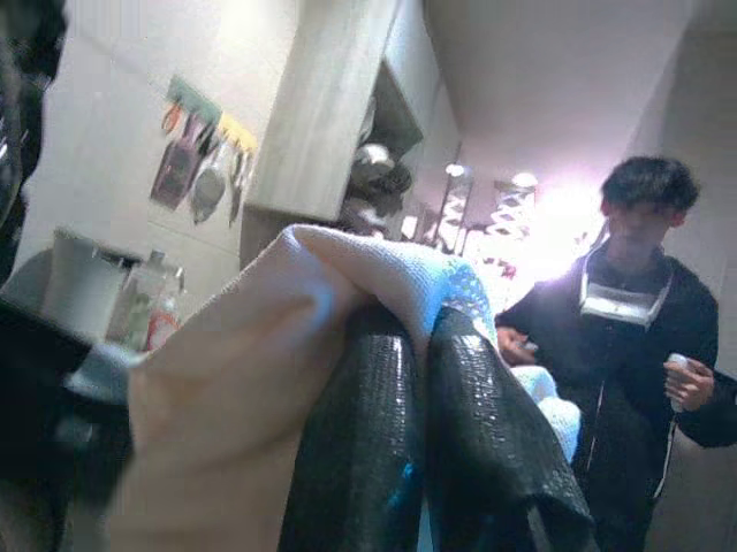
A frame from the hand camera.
Input: Please tell me the depth of the point at (439, 331) as seen from the camera. Report lengths in inches. Digits only.
Output: 3.1
Input: How far away from the viewer does the point at (676, 198) sit (inches)? Digits only.
Output: 44.0
Input: How far do you reckon the point at (388, 293) is from the point at (290, 329) (inches)? Digits only.
Output: 0.9
